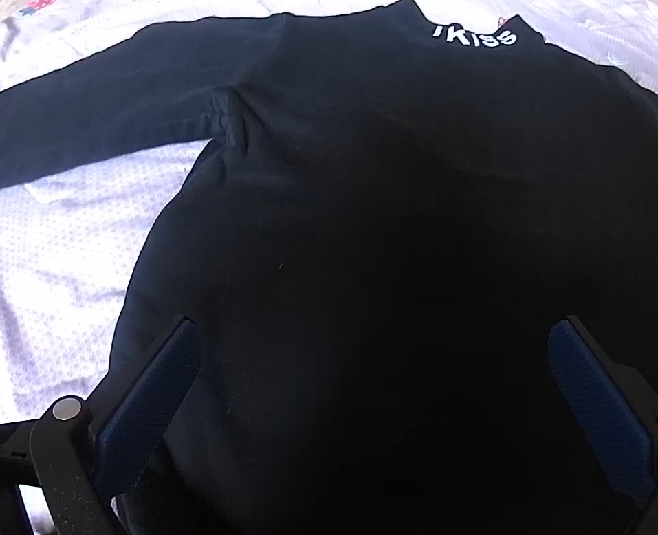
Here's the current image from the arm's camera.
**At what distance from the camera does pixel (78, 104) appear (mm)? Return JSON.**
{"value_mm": 257}

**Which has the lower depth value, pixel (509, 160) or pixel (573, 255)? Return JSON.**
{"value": "pixel (573, 255)"}

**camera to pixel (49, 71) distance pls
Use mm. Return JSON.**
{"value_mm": 291}

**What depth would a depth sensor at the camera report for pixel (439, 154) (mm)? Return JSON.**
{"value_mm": 251}

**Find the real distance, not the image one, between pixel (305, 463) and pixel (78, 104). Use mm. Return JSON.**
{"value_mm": 280}

